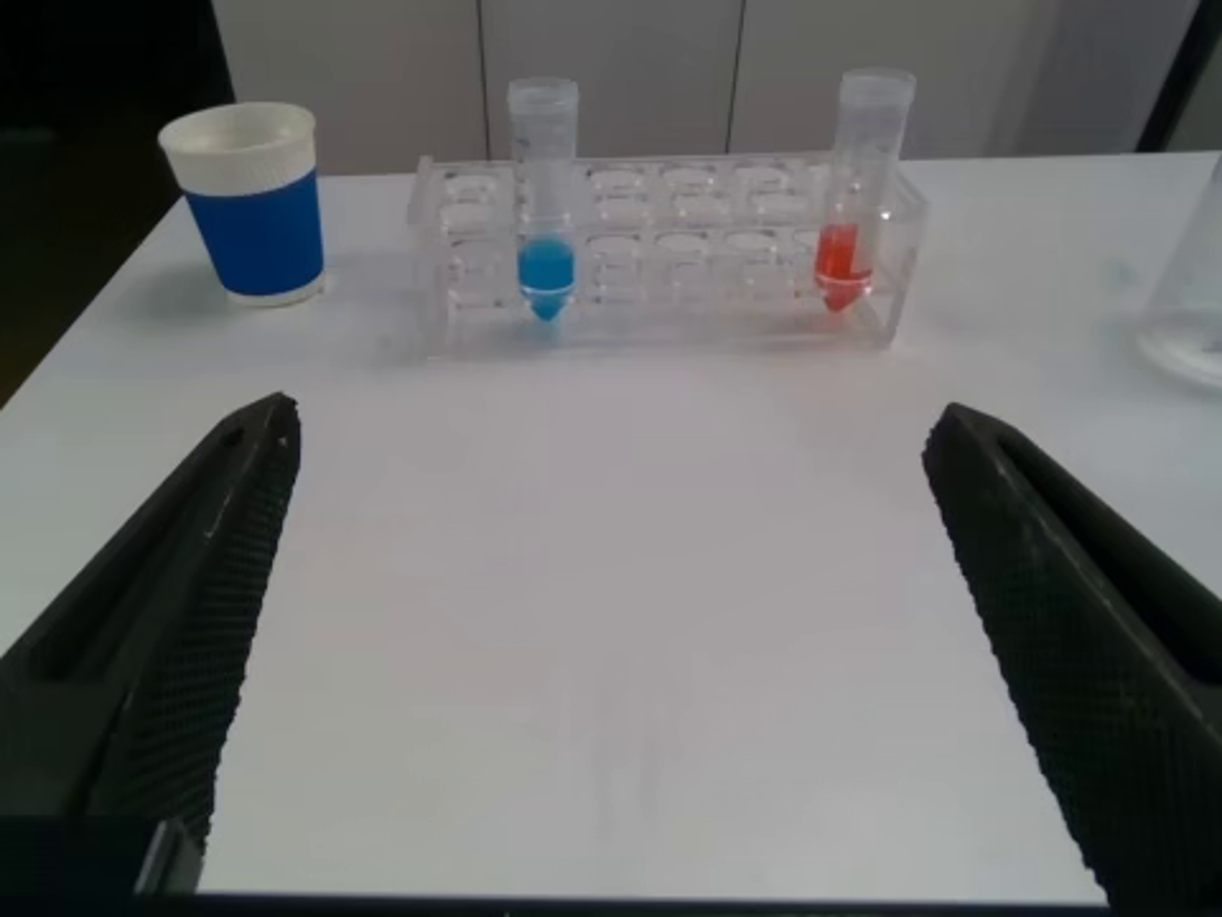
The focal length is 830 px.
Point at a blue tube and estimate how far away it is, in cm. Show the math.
Position in the image: (548, 230)
Edge pixels: (542, 77), (542, 319)
Apparent size = 319 - 77 = 242 px
Actual size ≈ 11.0 cm
Distance = focal length * actual size / apparent size = 830 * 11.0 / 242 = 37.7 cm
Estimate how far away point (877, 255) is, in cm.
39.1
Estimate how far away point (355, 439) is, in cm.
37.1
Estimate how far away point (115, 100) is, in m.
3.098
